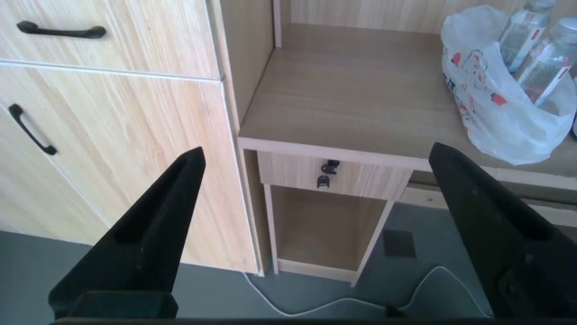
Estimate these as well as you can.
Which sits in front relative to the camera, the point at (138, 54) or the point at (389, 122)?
The point at (138, 54).
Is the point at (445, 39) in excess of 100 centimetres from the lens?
No.
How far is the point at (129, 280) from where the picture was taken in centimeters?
~7.2 centimetres.
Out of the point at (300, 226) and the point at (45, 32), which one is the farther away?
The point at (300, 226).
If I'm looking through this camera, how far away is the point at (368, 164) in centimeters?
~52.0 centimetres.
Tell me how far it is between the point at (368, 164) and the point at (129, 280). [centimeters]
~48.5 centimetres.
